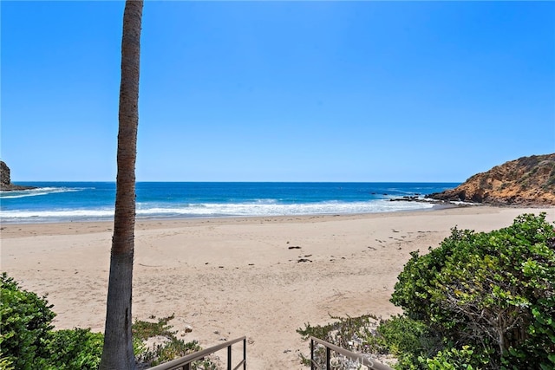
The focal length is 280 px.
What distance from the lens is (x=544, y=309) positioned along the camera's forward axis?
221 centimetres

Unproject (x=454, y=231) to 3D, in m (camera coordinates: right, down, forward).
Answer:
(2.93, 0.77, 4.65)

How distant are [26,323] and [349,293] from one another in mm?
7335

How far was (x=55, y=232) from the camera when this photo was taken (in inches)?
711

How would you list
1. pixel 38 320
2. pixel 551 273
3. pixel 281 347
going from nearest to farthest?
1. pixel 551 273
2. pixel 38 320
3. pixel 281 347

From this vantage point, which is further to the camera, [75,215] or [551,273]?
[75,215]

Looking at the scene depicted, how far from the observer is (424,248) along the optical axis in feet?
43.9

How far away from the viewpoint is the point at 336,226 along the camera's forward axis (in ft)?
67.3

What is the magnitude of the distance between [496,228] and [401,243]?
355 inches

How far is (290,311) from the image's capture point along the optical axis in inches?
283

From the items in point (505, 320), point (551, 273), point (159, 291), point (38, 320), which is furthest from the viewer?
point (159, 291)

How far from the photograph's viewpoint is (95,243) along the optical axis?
568 inches

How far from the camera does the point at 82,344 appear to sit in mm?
3855

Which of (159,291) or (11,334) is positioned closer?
(11,334)

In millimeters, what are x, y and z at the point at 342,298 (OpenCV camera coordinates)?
(1833, 3180, 7875)

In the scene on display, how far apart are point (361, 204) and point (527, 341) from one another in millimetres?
43115

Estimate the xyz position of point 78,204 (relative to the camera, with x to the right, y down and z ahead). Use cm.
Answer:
(-2807, 269, 3969)

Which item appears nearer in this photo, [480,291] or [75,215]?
[480,291]

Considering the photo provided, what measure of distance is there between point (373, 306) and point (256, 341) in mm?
3237

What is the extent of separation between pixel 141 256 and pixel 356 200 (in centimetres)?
4702

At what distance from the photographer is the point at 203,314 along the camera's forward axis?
6953mm

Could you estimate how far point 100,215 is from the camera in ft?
92.3

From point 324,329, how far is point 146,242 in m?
12.0
